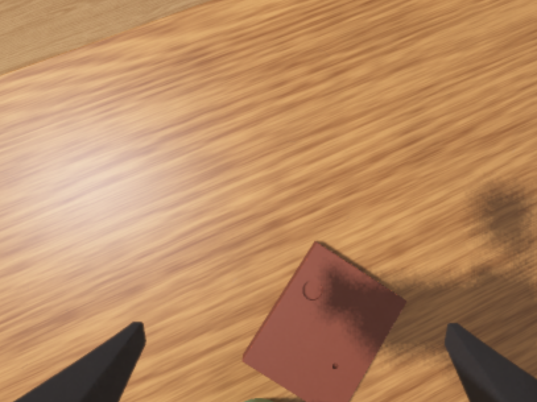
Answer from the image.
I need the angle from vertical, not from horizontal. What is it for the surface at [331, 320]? 90°
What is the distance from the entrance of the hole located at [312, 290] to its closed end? 0.3 centimetres
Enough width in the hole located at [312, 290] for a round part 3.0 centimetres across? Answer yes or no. no
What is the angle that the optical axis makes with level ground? 90°
